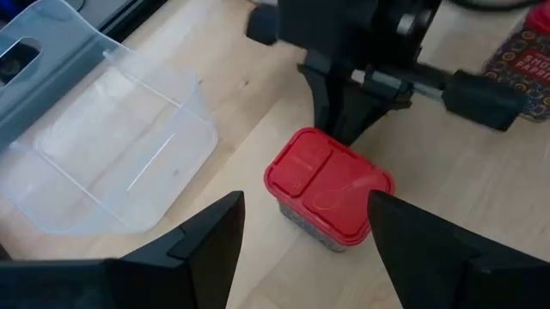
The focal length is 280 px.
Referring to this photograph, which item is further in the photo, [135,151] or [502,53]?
[135,151]

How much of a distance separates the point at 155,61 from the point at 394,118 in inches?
10.11

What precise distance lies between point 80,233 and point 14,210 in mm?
77

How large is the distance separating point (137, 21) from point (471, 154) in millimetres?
380

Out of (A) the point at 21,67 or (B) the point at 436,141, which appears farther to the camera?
(A) the point at 21,67

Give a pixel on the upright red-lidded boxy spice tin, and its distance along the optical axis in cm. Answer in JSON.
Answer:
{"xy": [327, 199], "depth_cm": 14.7}

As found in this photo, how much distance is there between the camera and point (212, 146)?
0.259 m

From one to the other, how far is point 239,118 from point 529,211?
24.8 centimetres

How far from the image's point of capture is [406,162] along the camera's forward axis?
233 mm

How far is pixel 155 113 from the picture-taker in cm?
28.0

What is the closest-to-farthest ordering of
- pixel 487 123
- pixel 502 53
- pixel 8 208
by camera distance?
pixel 487 123 < pixel 502 53 < pixel 8 208

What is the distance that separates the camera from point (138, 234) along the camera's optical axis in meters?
0.238

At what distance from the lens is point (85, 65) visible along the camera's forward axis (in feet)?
1.005

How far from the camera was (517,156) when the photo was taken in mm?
224

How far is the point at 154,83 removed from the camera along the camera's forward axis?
0.969 feet

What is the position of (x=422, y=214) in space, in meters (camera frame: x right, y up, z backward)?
(0.043, -0.017, -0.081)

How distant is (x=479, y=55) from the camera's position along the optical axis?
263 millimetres

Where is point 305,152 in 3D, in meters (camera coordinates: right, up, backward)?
(0.016, 0.003, -0.156)
